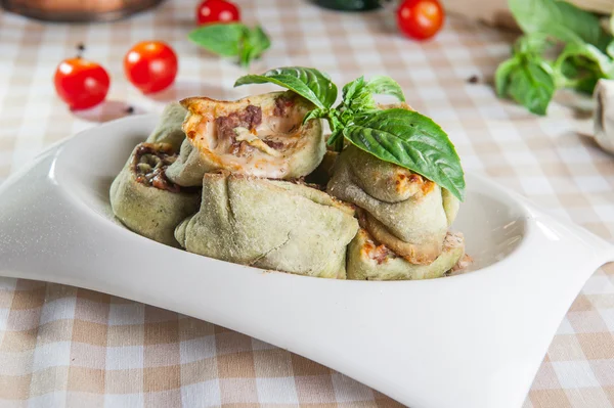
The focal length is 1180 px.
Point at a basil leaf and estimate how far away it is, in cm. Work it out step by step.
Location: (409, 145)
Edges: (357, 119), (464, 174)
Apparent size = √((464 - 357)² + (174 - 119)²) = 120 px
Real size ≈ 4.5 cm
Depth = focal length · real size / apparent size = 1180 · 4.5 / 120 = 44.2 cm
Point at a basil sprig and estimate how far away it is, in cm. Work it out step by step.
Location: (374, 124)
Edges: (249, 75), (464, 175)
Apparent size = √((464 - 249)² + (175 - 75)²) = 237 px
Real size ≈ 9.1 cm
Depth = focal length · real size / apparent size = 1180 · 9.1 / 237 = 45.3 cm
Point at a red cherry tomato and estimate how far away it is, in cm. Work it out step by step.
Location: (81, 83)
Edges: (55, 73), (105, 93)
Apparent size = √((105 - 55)² + (93 - 73)²) = 54 px
Real size ≈ 3.1 cm
Depth = focal length · real size / apparent size = 1180 · 3.1 / 54 = 67.7 cm
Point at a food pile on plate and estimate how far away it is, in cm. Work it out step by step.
Location: (282, 193)
Edges: (129, 160), (461, 236)
Apparent size = √((461 - 129)² + (236 - 160)²) = 341 px
Real size ≈ 13.2 cm
Depth = focal length · real size / apparent size = 1180 · 13.2 / 341 = 45.7 cm
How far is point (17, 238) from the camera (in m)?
0.484
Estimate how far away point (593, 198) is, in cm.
62.3
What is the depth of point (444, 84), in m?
0.754
